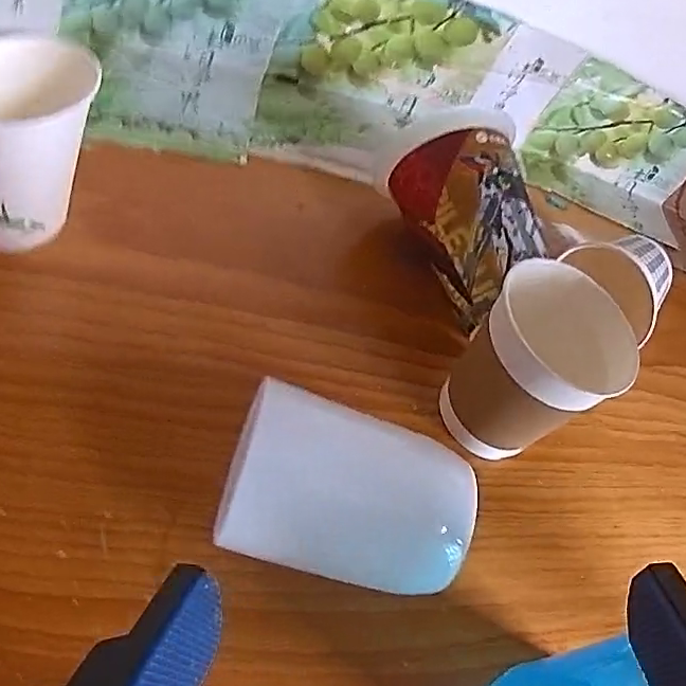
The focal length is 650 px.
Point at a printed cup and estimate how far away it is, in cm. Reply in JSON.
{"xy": [470, 215], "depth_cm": 32.5}
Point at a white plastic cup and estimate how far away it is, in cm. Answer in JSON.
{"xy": [347, 502], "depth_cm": 22.2}
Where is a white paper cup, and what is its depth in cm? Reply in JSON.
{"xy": [20, 149], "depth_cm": 21.2}
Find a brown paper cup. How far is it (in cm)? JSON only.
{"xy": [544, 356], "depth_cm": 25.7}
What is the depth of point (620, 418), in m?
0.387
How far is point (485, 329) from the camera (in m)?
0.281
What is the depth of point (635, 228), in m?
0.516
